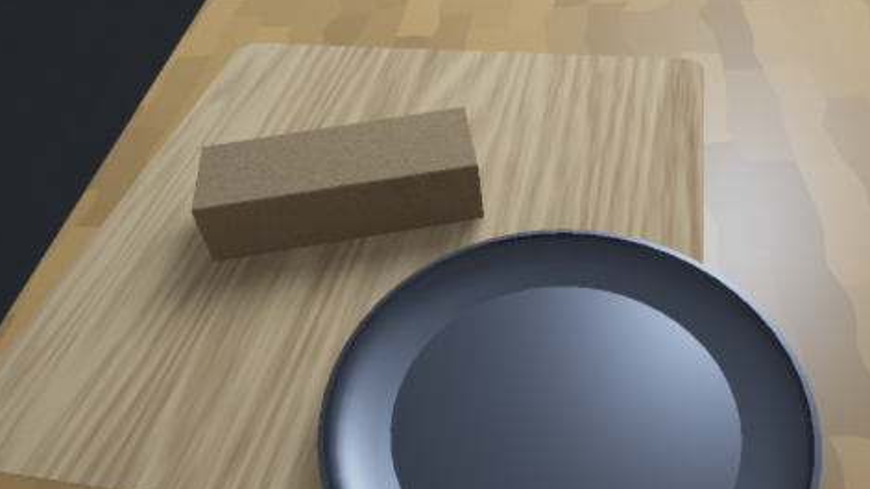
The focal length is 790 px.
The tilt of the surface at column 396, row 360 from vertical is 74°.
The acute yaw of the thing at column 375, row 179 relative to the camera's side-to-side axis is 6°.
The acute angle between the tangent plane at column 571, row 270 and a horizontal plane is 17°.
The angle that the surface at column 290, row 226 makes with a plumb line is 0°.
